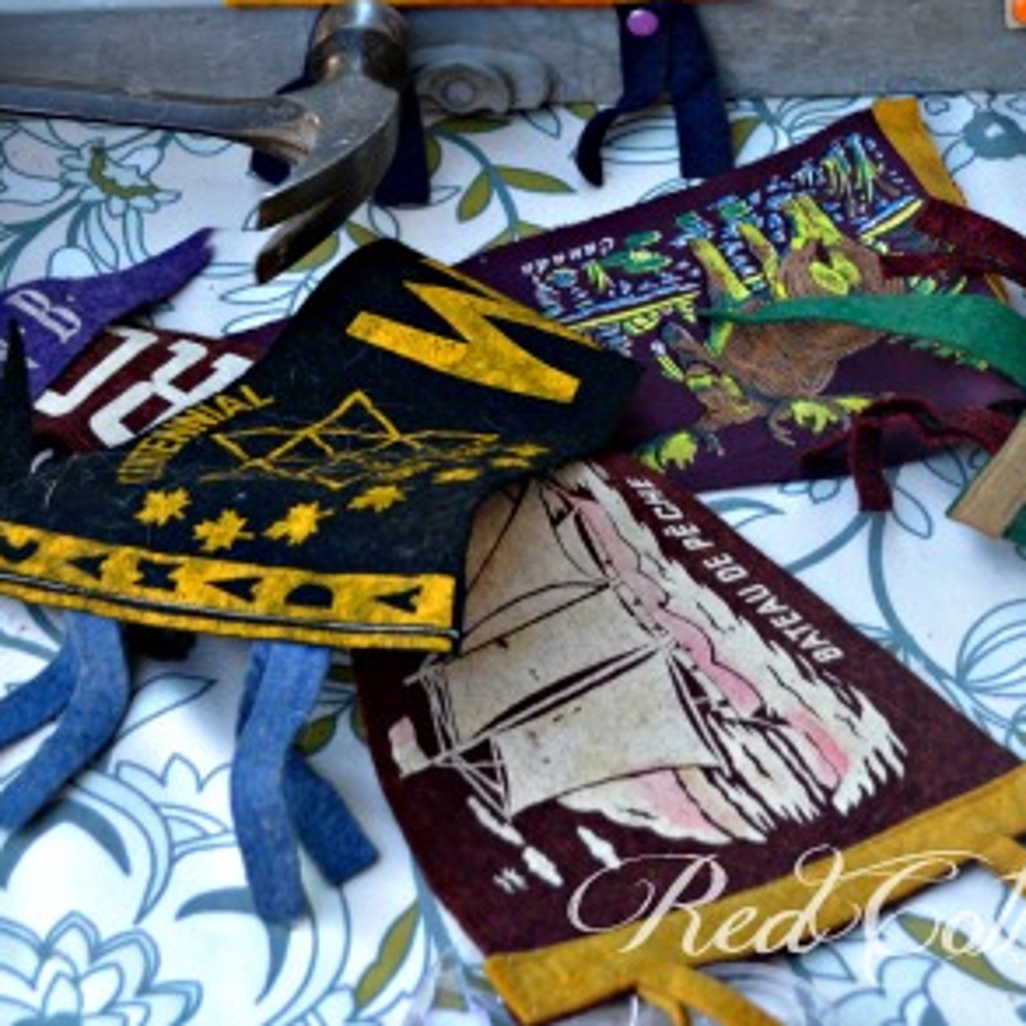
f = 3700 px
**Say which is nearer to the lens: the pennant tassel at x=288, y=786 or the hammer at x=278, y=127.
1. the pennant tassel 2. the hammer**
1

**Where along the depth axis is point x=975, y=418, counting from the camera?
1. 0.6 m 2. 2.8 m 3. 1.3 m**
3

**What's the z-distance of point x=653, y=264 from the camera?
1. 2.6 m 2. 1.4 m 3. 0.8 m 4. 0.4 m**
2

**Tell me how far into the scene point x=145, y=194 sits, measured from the camera.
1. 1.5 m 2. 2.3 m 3. 3.6 m**
1

**Camera distance of point x=292, y=740?
1. 0.8 m 2. 1.8 m 3. 1.2 m 4. 2.8 m**
3

**Next, the distance between point x=975, y=418 and the hammer at x=278, y=127.
1. 0.3 m 2. 0.5 m 3. 0.9 m**
1

**Estimate the real-world distance between point x=145, y=194 and point x=292, y=740.
1. 0.3 m 2. 0.7 m 3. 1.3 m 4. 2.7 m**
1

